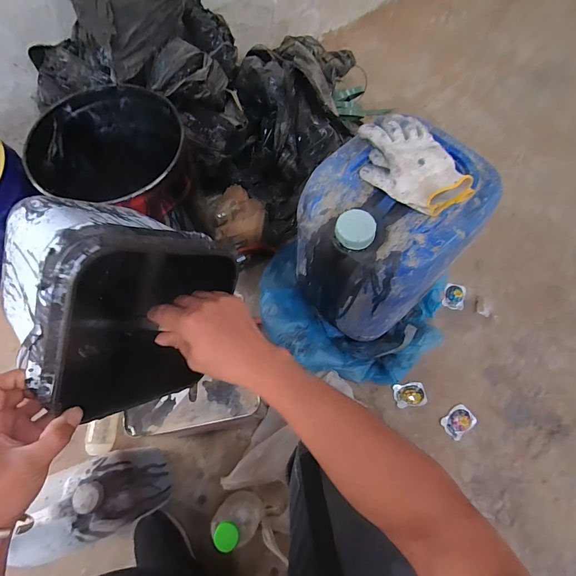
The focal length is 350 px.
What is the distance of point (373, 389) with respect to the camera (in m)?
0.819

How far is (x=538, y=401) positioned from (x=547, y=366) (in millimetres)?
92

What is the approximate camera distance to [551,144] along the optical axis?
1.068 meters

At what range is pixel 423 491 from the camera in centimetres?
31.3

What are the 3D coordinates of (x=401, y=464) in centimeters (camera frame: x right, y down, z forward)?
(10.8, 16.8, 32.8)

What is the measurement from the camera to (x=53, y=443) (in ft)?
1.068

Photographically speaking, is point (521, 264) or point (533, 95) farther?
point (533, 95)

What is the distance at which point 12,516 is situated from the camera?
1.014ft

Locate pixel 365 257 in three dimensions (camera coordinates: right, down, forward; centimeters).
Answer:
(12.4, -4.9, 55.1)

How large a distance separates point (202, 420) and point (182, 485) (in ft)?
0.819

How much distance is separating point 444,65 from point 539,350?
1.026 meters

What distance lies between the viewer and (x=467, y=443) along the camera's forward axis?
77.1cm

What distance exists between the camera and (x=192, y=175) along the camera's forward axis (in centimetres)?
71.2

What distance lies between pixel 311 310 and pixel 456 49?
115.0 cm

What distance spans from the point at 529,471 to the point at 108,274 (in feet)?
3.063

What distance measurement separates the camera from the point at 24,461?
31.0 cm

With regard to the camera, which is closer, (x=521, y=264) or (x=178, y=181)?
(x=178, y=181)

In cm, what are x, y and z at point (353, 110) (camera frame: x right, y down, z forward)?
(19.8, -53.9, 104.8)

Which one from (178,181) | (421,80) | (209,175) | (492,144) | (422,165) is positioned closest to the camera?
(422,165)

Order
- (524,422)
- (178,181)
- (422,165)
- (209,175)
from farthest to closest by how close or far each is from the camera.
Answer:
(209,175), (524,422), (178,181), (422,165)

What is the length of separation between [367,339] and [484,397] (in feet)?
1.017

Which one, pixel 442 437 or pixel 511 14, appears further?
pixel 511 14

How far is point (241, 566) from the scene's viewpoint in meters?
0.701
